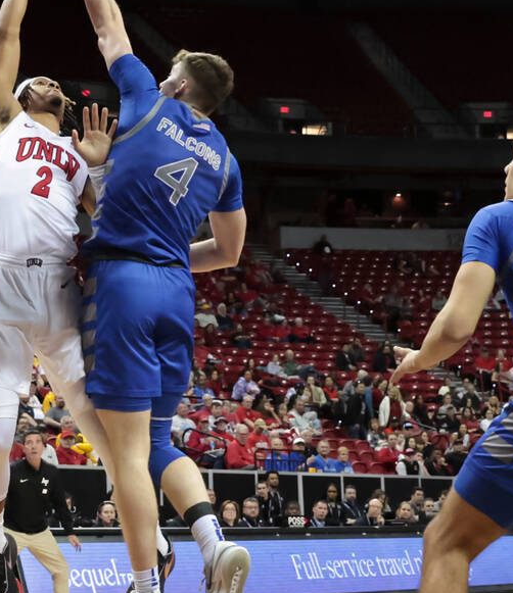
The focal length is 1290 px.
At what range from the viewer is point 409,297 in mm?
31954

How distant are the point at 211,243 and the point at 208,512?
1.28 metres

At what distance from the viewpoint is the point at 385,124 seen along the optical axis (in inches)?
1359

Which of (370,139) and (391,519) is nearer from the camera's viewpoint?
(391,519)

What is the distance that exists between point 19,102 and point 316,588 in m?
10.2

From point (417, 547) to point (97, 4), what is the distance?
12.8 meters

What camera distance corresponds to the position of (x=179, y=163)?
533 cm

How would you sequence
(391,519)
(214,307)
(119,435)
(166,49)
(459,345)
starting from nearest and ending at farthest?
(459,345) → (119,435) → (391,519) → (214,307) → (166,49)

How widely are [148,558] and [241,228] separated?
154 centimetres

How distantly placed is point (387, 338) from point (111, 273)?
994 inches

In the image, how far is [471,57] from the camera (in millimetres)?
35813

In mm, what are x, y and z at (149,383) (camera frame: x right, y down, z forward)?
(-430, 348, 5225)

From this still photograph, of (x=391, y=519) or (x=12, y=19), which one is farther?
(x=391, y=519)

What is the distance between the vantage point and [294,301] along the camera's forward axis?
101 ft

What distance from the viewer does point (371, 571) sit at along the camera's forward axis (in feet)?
52.1

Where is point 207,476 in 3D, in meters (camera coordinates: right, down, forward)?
(-0.59, 2.18, 15.84)

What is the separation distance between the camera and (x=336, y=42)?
3578 centimetres

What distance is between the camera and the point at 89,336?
534cm

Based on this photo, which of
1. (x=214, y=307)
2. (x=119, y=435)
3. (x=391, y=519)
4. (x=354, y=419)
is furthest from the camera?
(x=214, y=307)

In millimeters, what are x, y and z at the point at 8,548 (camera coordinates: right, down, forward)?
(-1126, 1146, 5956)

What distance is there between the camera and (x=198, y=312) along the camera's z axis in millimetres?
26496

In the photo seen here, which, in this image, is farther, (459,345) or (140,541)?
(140,541)

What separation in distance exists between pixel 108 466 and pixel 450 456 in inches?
618
